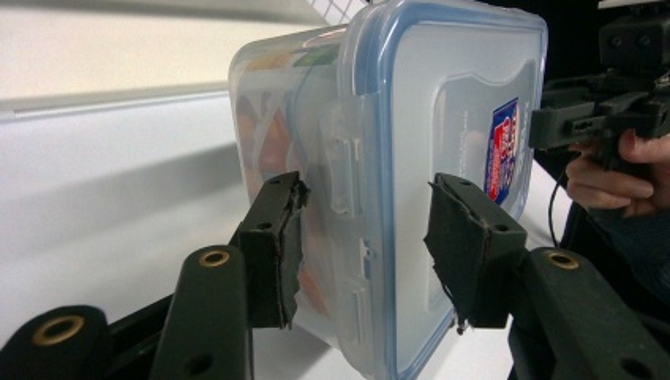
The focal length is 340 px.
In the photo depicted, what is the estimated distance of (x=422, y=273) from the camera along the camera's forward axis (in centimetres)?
12.7

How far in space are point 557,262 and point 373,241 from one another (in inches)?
1.76

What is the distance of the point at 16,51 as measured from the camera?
0.198m

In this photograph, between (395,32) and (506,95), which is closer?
(395,32)

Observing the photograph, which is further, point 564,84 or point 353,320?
point 564,84

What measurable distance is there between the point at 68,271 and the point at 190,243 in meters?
0.055

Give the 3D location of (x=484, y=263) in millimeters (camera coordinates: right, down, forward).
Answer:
(32, 16, 73)

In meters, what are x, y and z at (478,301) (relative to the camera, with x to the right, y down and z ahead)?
(0.032, 0.025, 0.077)

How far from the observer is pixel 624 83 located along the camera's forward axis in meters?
0.237

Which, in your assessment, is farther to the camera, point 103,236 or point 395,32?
point 103,236

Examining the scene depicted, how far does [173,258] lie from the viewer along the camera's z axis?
0.183m

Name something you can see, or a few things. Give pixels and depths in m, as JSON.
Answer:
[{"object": "container", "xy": [441, 95], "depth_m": 0.119}]

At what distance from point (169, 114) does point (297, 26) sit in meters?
0.218

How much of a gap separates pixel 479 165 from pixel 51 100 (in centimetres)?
24.1

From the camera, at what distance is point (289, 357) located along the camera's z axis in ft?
0.594

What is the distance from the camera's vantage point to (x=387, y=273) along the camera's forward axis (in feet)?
0.321

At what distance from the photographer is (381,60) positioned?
8.5cm

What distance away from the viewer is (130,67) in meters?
0.233
